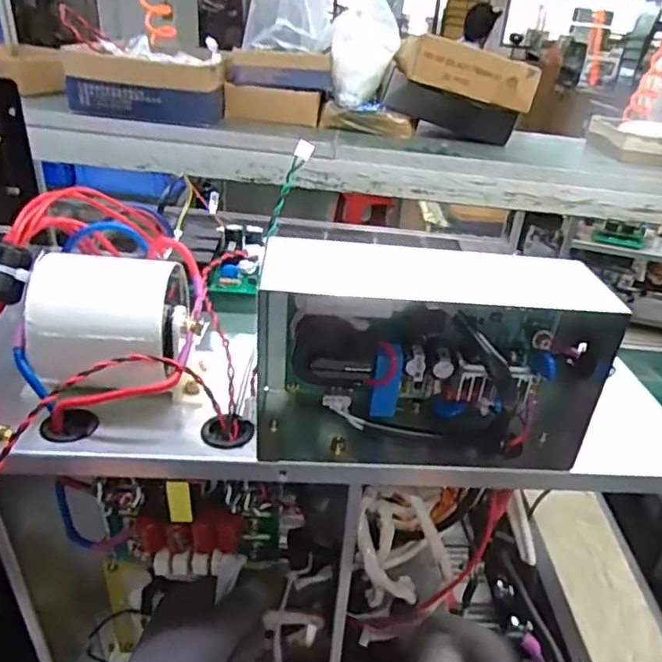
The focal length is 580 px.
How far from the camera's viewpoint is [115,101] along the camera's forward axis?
76.0cm

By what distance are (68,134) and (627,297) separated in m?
1.159

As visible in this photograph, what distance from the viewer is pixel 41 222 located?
1.276 feet

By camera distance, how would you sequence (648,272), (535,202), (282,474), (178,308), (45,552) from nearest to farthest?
(282,474) < (178,308) < (45,552) < (535,202) < (648,272)

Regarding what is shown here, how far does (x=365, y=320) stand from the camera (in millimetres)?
336

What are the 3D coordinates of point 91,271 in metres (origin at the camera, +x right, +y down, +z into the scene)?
(-0.141, -0.034, 0.358)

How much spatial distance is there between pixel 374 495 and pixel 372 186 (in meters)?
0.500

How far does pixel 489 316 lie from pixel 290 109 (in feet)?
2.066

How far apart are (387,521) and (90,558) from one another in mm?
266

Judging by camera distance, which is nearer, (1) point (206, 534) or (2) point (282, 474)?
(2) point (282, 474)

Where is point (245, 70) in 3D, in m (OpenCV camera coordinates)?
(-0.113, -0.349, 0.829)

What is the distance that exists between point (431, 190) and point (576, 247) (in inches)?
26.28

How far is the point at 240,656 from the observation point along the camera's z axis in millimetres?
364

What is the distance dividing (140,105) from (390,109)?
0.328 meters

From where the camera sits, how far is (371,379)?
1.040 ft

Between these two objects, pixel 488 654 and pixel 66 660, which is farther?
pixel 66 660

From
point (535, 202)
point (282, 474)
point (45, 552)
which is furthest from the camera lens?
point (535, 202)

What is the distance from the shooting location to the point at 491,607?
59.5 centimetres

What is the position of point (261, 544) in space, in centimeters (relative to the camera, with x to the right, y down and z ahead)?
(-5.1, 15.7, 41.7)

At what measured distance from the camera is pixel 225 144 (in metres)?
0.777

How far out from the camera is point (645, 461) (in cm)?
34.8

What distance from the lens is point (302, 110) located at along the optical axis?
870 mm

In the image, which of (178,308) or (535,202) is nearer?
(178,308)
